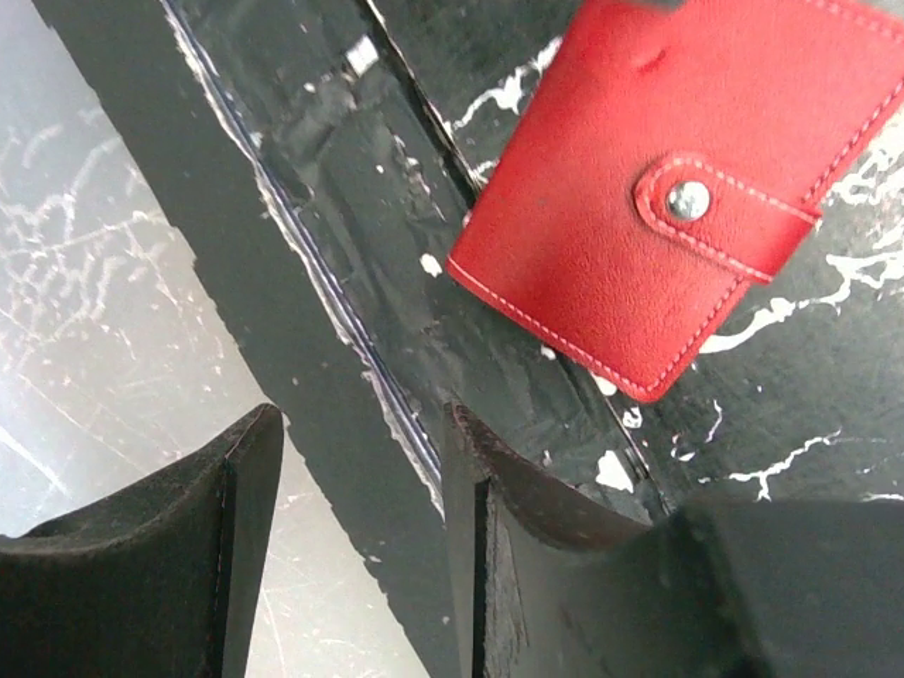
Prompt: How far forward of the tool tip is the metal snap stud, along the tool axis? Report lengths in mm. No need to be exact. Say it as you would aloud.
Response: forty-three millimetres

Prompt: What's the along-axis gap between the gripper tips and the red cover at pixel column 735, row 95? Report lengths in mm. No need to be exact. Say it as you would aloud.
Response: fifty-seven millimetres

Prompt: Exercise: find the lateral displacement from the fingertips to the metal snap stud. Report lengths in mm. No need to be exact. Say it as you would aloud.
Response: eighty-four millimetres to the right

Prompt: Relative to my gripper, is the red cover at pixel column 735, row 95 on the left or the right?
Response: right

